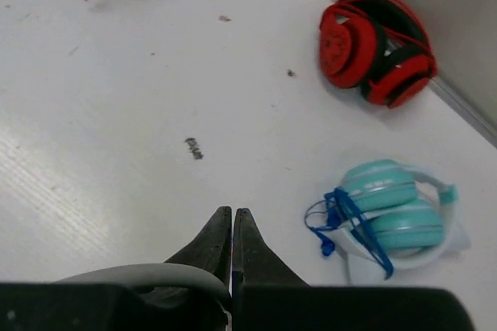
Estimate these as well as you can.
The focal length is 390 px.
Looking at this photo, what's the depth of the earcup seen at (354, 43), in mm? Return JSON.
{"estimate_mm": 463}
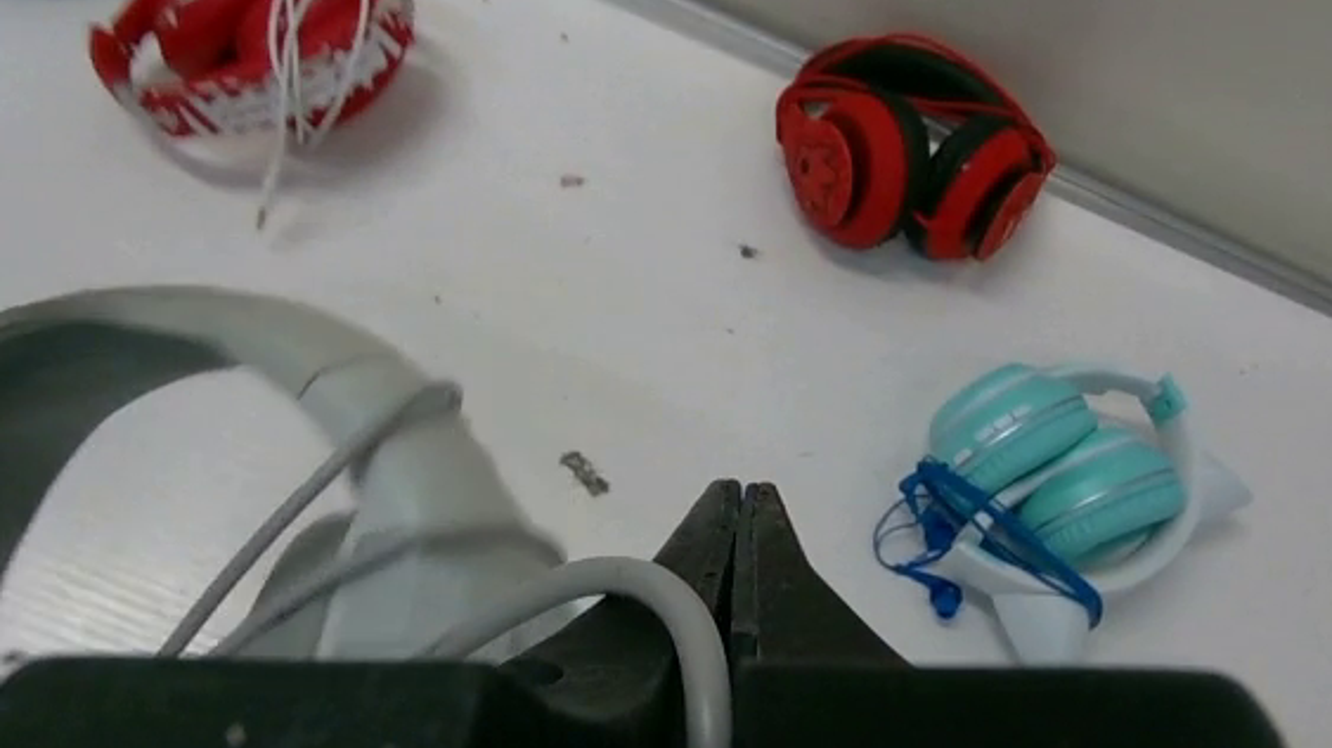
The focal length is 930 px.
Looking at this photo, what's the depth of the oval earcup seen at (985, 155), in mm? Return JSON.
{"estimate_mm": 511}
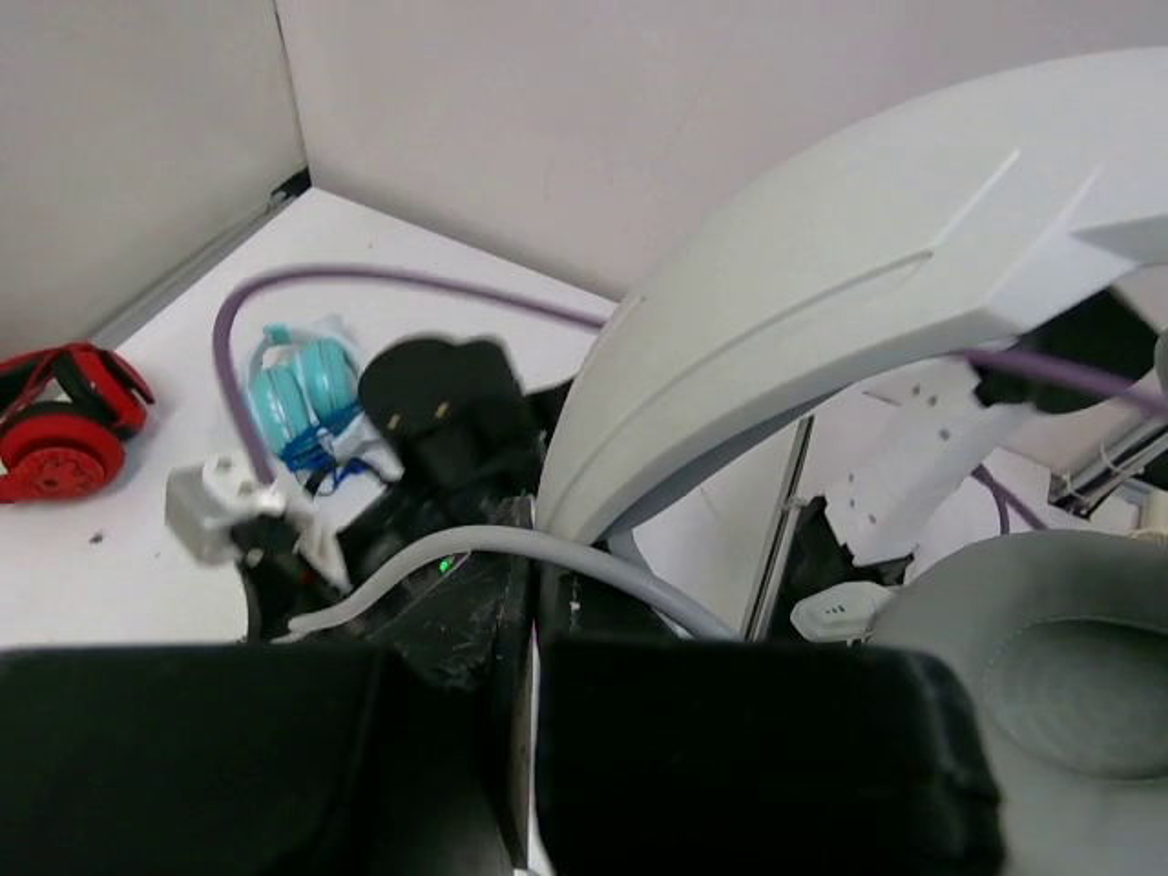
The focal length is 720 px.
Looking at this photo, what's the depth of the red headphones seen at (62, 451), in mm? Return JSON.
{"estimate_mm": 582}
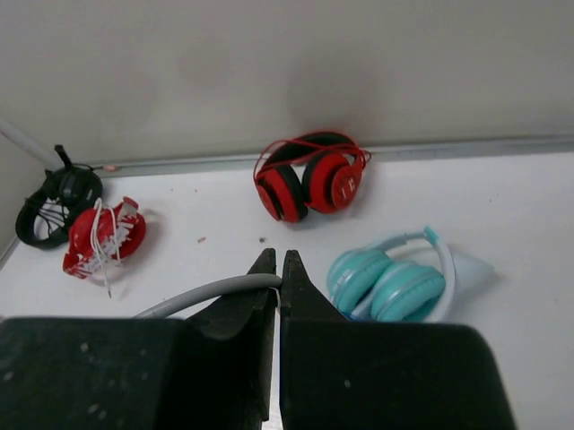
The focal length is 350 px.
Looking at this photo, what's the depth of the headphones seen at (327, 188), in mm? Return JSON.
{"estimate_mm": 476}
